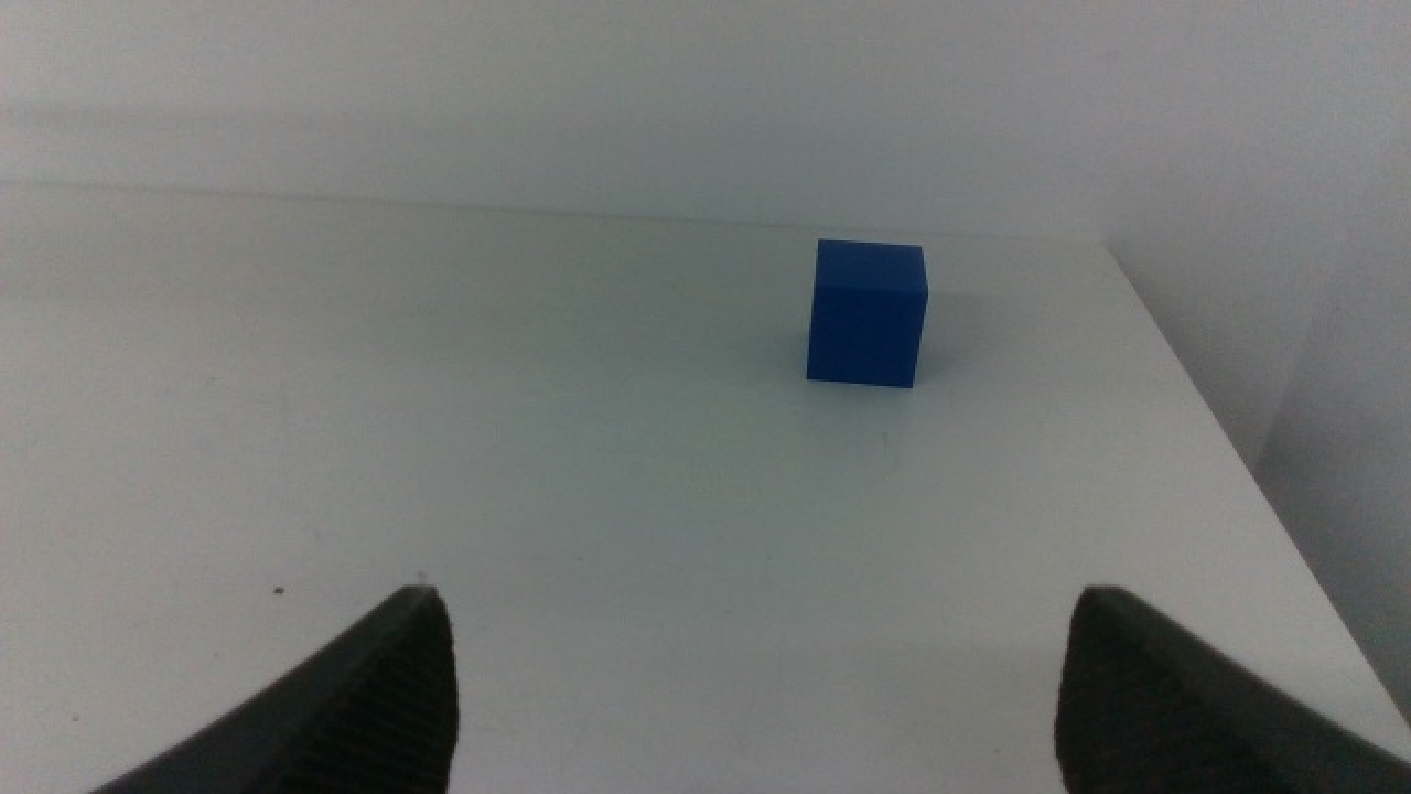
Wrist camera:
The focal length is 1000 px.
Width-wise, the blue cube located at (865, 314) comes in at 1.9 in.
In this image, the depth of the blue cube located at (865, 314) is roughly 17.6 in.
